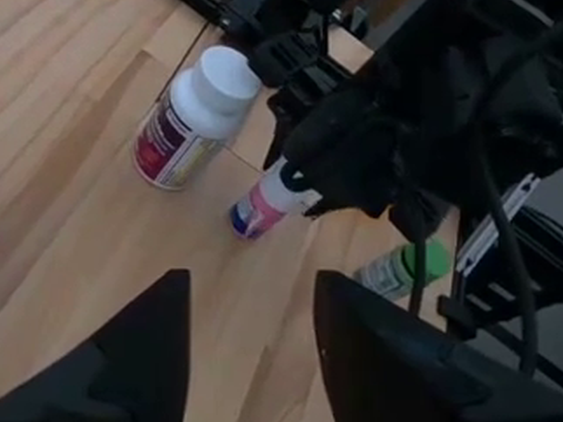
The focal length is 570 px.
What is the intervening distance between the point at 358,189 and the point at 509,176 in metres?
0.093

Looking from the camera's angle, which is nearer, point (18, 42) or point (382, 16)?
point (18, 42)

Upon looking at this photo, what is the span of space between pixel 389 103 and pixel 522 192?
0.460 meters

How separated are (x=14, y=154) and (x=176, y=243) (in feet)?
0.555

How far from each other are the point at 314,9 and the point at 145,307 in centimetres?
67.0

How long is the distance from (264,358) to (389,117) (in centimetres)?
27.5

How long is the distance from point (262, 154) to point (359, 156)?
1.019 feet

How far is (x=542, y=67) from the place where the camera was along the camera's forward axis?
12.27 inches

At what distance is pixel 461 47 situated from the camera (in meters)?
0.321

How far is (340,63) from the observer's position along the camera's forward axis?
816mm

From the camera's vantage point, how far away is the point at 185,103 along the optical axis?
1.403ft

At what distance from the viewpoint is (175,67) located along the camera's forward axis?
0.652 meters

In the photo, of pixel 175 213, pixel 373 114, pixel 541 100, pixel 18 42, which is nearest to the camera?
pixel 541 100

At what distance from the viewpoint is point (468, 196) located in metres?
0.327

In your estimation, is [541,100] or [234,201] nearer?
[541,100]

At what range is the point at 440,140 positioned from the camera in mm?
300

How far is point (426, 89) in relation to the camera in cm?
32.3

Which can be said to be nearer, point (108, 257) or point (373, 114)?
point (373, 114)

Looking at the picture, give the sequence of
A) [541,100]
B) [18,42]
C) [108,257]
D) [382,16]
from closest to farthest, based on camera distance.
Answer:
[541,100]
[108,257]
[18,42]
[382,16]

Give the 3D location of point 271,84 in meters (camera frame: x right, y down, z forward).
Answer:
(-0.009, -0.093, 0.418)

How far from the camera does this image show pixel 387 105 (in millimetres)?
370

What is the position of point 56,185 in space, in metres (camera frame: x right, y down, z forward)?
(-0.206, -0.023, 0.495)

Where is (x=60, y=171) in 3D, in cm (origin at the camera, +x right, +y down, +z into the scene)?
(-20.6, -3.7, 50.4)
